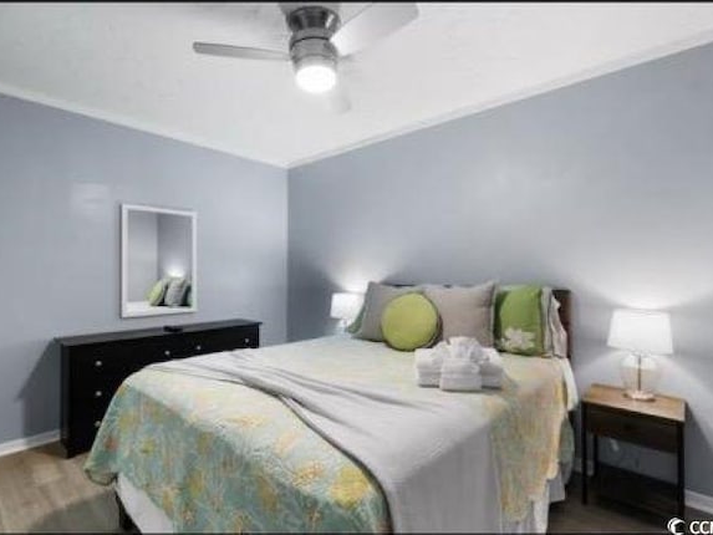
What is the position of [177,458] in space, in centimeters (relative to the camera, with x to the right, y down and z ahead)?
(-51, 54, 109)

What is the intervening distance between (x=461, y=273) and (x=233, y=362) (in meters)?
1.80

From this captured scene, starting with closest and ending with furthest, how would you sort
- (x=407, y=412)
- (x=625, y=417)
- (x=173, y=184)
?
(x=407, y=412)
(x=625, y=417)
(x=173, y=184)

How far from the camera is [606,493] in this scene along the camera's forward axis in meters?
1.00

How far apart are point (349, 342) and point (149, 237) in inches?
73.5

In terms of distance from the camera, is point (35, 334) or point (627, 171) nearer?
point (627, 171)

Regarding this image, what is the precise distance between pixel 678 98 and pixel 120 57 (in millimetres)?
2804

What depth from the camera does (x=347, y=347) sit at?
8.38 feet

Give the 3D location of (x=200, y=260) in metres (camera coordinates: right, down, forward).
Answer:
(-1.44, -0.06, 3.57)

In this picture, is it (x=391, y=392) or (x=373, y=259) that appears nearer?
(x=391, y=392)

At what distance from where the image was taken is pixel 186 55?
6.53 feet

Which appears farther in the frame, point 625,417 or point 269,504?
point 625,417

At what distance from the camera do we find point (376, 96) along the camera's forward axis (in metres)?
2.51

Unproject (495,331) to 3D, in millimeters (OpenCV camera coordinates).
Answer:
(826, 382, 2365)

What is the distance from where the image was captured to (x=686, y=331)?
6.77 feet

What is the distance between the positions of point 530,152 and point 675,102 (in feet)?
2.09

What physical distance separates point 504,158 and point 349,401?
1.85 metres

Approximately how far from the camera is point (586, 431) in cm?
162

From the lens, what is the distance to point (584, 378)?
232 cm

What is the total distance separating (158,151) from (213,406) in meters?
2.69

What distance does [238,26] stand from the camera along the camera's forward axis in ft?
3.47

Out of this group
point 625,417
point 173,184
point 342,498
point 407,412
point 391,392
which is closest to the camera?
point 342,498

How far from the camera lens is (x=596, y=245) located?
2142 millimetres
